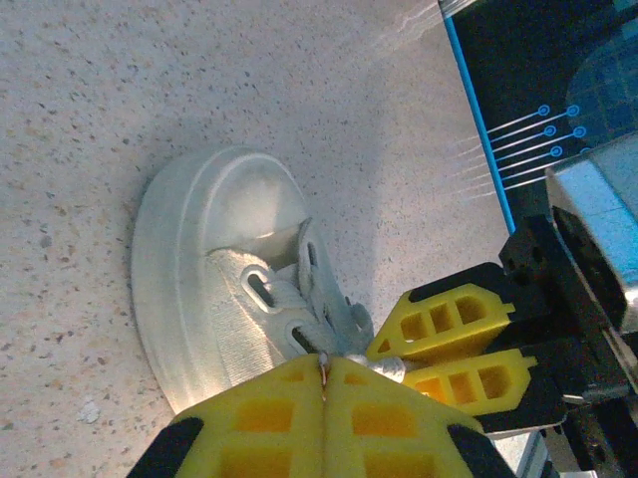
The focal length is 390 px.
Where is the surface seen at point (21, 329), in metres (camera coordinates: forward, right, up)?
(0.145, -0.113, -0.034)

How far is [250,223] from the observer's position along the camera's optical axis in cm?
17.5

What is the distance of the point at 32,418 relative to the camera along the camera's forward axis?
142mm

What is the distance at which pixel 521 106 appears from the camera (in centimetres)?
67.9

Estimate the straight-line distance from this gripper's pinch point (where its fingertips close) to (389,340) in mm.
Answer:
72

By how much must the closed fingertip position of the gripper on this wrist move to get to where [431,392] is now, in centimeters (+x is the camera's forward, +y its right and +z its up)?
(5.4, 4.1, -2.4)

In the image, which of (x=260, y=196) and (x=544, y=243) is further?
(x=260, y=196)

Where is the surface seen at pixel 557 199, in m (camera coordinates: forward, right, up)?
(0.107, 0.067, 0.011)

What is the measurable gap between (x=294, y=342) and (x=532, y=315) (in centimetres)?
9.5

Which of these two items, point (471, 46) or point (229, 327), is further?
point (471, 46)

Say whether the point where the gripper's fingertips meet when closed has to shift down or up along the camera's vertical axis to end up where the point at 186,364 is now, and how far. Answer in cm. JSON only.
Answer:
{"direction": "down", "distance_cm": 1.9}

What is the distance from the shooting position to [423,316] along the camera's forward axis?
0.523 ft

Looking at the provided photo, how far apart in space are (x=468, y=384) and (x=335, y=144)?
0.234 meters

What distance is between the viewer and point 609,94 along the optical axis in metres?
0.600

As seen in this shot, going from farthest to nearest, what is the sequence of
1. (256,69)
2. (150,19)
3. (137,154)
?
(256,69)
(150,19)
(137,154)

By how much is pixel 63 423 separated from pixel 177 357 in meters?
0.047

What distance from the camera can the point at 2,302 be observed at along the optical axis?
143mm

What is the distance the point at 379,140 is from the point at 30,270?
0.313 meters

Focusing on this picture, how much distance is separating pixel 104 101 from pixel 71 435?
150mm

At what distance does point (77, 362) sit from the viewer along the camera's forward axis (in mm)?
156

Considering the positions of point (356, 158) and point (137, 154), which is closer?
point (137, 154)

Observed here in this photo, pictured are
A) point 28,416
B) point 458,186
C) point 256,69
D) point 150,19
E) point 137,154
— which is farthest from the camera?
point 458,186

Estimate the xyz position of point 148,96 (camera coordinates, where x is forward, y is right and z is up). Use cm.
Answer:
(20.7, -9.2, 7.7)

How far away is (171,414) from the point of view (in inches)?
7.04

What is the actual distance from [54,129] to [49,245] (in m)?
0.052

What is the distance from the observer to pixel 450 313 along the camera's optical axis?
15.5 cm

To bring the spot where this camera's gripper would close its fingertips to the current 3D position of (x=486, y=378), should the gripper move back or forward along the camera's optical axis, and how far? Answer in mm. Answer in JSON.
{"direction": "forward", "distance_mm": 49}
